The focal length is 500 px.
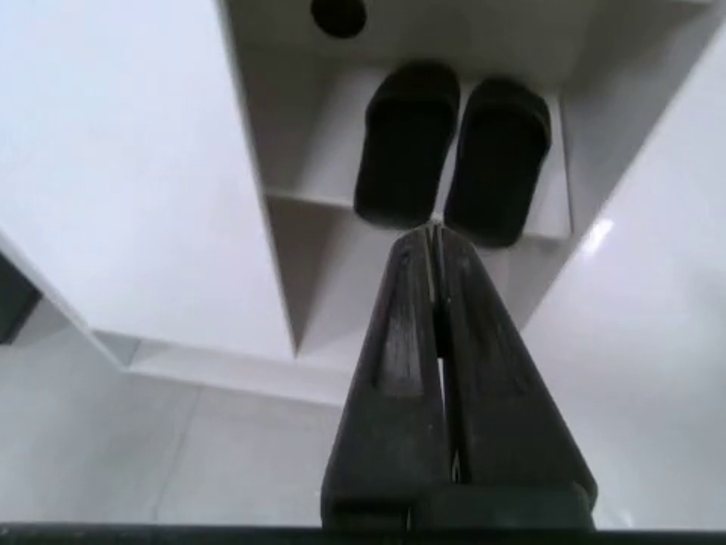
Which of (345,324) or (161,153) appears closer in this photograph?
(161,153)

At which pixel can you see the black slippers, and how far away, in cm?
(496, 164), 45.4 cm

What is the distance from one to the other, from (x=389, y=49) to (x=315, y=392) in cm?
47.0

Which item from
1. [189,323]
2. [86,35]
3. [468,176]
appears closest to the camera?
[86,35]

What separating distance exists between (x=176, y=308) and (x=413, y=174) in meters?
0.336

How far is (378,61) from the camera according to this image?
0.561 meters

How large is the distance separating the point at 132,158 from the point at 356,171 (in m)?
0.196

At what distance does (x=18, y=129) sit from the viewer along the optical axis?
407 mm

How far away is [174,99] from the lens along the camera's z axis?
35.3 centimetres

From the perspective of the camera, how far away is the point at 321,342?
64.4cm

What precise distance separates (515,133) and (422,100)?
0.094 m

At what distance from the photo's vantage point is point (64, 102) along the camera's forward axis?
0.375 meters

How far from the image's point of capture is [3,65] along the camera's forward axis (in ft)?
1.169

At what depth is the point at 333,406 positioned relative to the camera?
726 mm

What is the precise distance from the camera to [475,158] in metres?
0.459

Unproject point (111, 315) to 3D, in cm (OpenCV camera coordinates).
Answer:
(-32.3, 5.6, 66.3)

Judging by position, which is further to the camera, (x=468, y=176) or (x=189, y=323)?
(x=189, y=323)

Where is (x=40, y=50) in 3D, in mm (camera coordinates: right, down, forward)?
(-211, -146, 340)
